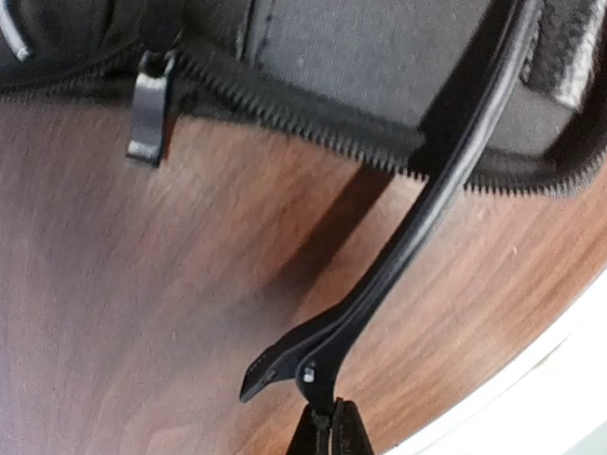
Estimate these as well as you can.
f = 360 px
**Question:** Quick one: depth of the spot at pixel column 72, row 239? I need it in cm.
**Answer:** 9.3

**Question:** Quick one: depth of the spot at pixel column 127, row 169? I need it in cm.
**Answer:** 8.4

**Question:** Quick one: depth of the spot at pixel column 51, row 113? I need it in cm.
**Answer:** 7.6

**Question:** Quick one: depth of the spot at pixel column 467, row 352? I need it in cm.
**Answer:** 11.5

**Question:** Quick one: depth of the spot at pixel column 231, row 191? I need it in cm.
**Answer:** 8.7

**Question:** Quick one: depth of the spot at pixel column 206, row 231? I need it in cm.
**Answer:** 9.2

